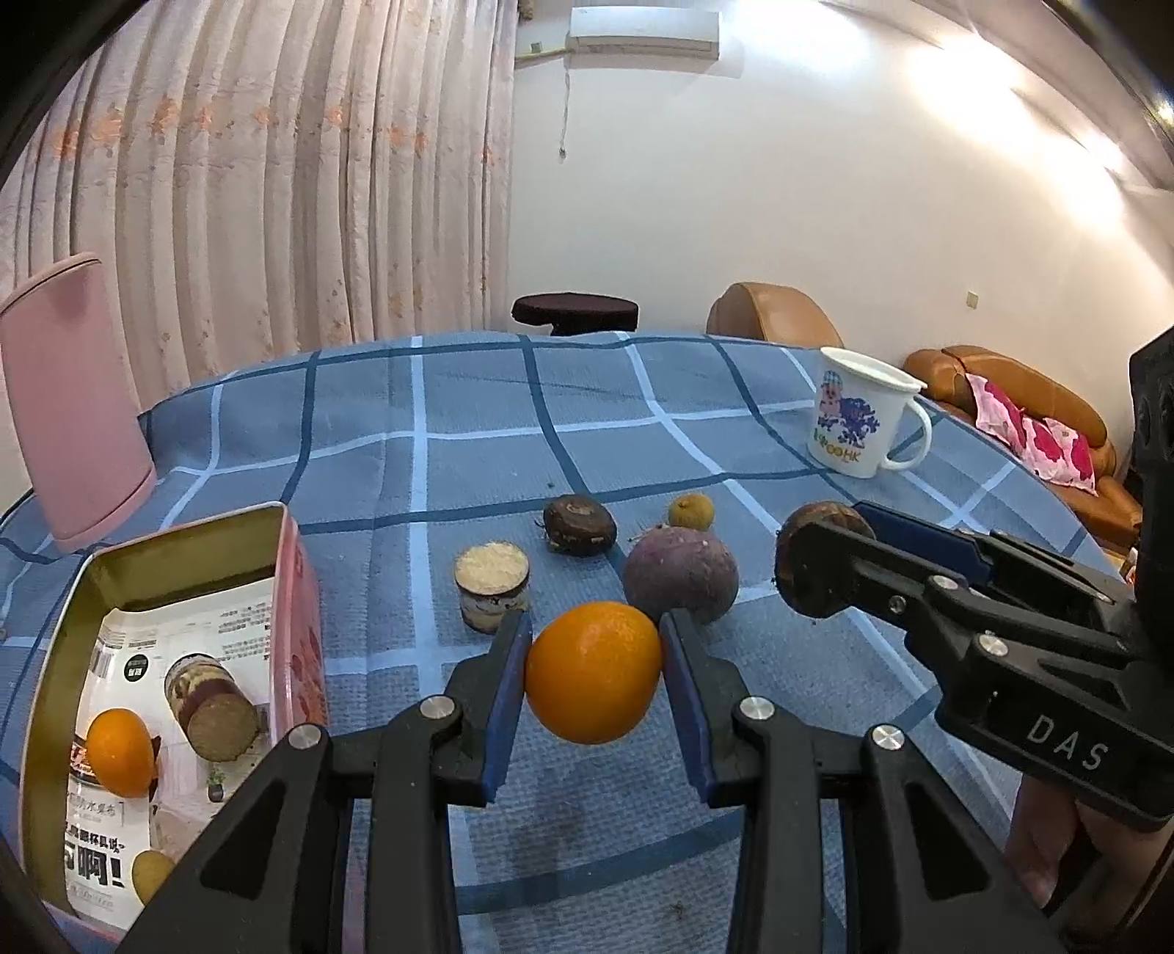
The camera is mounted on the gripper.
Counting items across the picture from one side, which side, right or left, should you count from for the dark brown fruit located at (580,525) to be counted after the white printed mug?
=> right
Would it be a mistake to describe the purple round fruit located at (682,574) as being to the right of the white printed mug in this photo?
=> yes
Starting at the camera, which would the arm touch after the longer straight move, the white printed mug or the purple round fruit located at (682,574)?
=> the white printed mug
